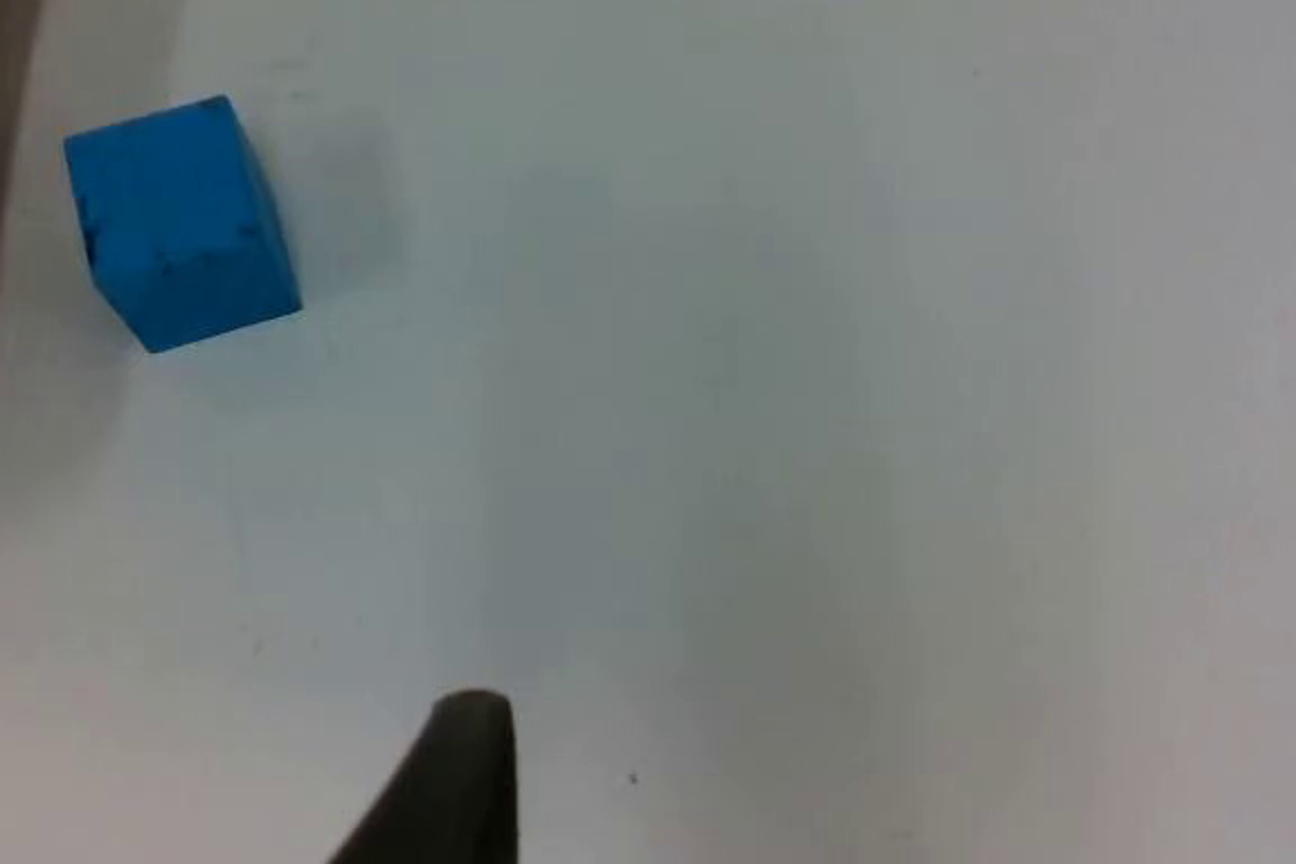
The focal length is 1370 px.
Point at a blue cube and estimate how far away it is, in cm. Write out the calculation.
Location: (187, 259)
Opposite edges: (149, 115), (209, 336)
Size in pixels = sqrt((209 - 149)^2 + (336 - 115)^2) = 229 px
True size ≈ 6.7 cm
Distance from the camera = focal length * true size / size in pixels = 1370 * 6.7 / 229 = 40.1 cm
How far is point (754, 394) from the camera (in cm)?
41.4
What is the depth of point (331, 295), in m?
0.432
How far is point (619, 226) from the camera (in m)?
0.438
